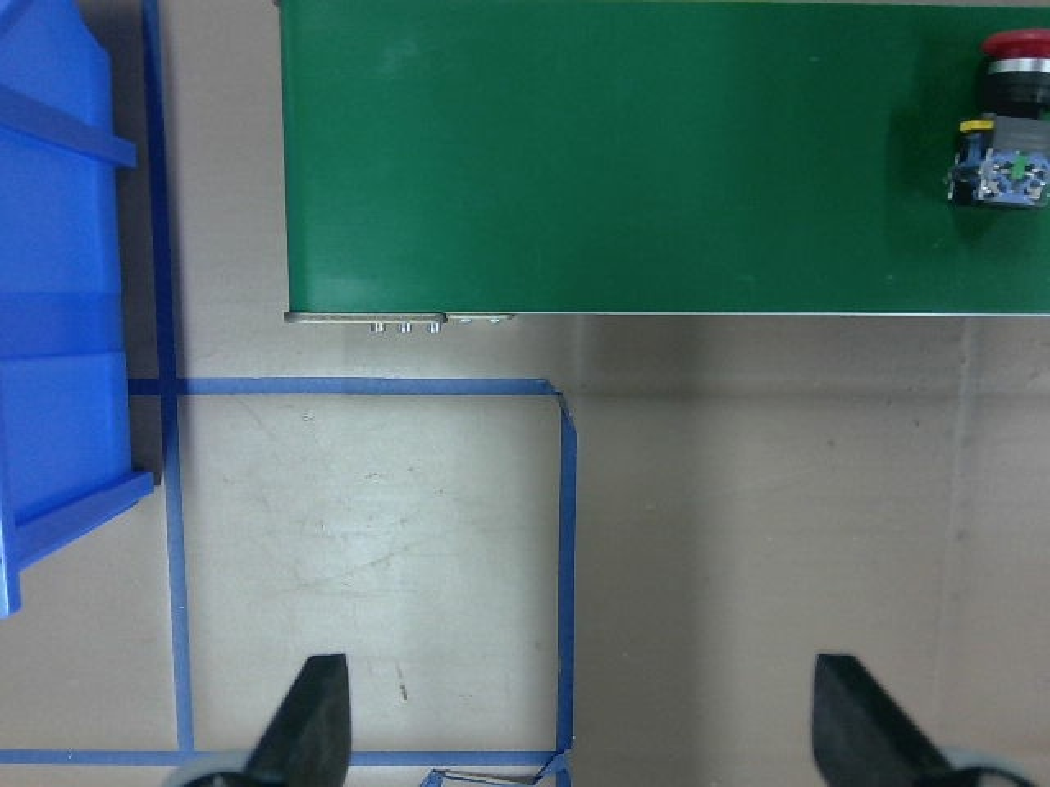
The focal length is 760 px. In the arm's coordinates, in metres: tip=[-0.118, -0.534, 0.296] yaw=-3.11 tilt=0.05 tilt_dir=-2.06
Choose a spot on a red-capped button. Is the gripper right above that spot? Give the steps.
Red-capped button: pixel (1022, 48)
Where the gripper would land: (542, 454)
Error right in the image ≈ 0.231 m
Error up in the image ≈ 0.203 m
Image right, in the arm's axes = (cos(yaw), sin(yaw)) = (cos(-3.11), sin(-3.11)) = (-1.000, -0.032)
Image up, in the arm's axes = (-sin(yaw), cos(yaw)) = (0.032, -1.000)
Move = error right · image right + error up · image up = 0.231 · (-1.000, -0.032) + 0.203 · (0.032, -1.000) = (-0.225, -0.210) m
Goal = tip + move = (-0.118, -0.534) + (-0.225, -0.210) = (-0.343, -0.744) m
Distance to move = √((-0.225)² + (-0.210)²) = 0.308 m
Lined up (within 0.02 m)? 0.308 ≥ 0.02, so no
